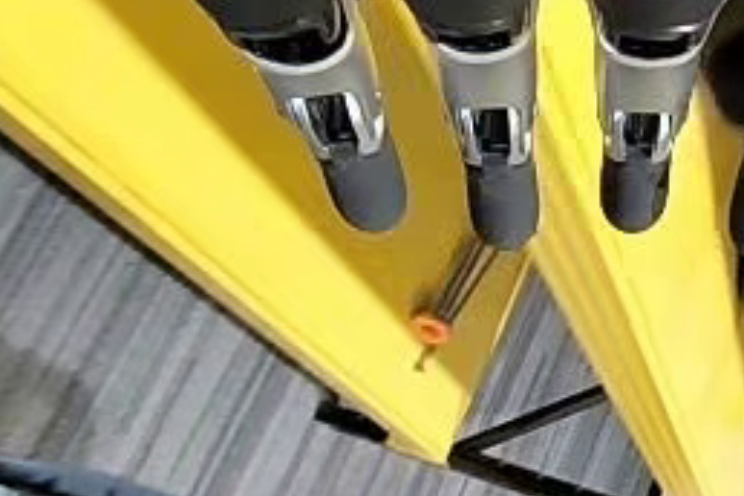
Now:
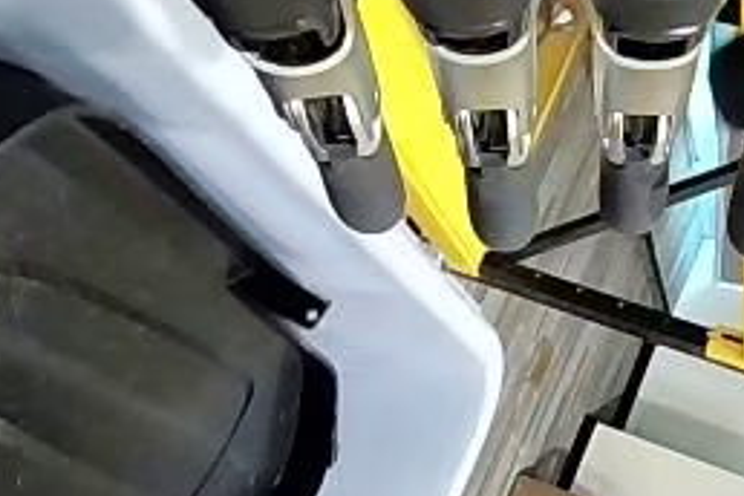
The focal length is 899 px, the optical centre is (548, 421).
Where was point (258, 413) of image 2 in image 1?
out of view
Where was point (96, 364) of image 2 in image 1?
out of view
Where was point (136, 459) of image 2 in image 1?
out of view
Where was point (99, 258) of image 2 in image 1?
out of view
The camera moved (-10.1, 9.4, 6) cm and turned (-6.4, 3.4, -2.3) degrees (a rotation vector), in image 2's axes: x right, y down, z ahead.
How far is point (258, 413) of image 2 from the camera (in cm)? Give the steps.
Match in image 1: out of view, so can't triangulate
Depth ≈ 39.6 cm
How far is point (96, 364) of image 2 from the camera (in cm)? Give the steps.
Match in image 1: out of view, so can't triangulate
Depth ≈ 30.8 cm
